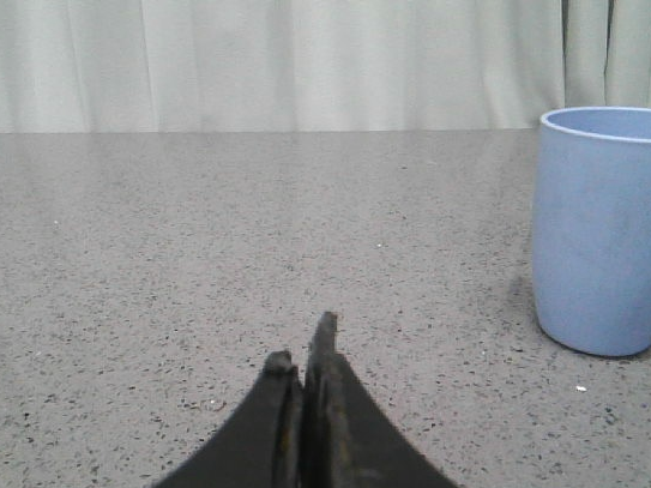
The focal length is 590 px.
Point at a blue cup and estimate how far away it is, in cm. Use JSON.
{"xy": [610, 229], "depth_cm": 24.7}
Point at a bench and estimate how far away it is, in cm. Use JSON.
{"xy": [169, 265], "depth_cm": 38.5}
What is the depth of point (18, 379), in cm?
27.1
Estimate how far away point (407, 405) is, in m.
0.248
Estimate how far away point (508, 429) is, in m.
0.234
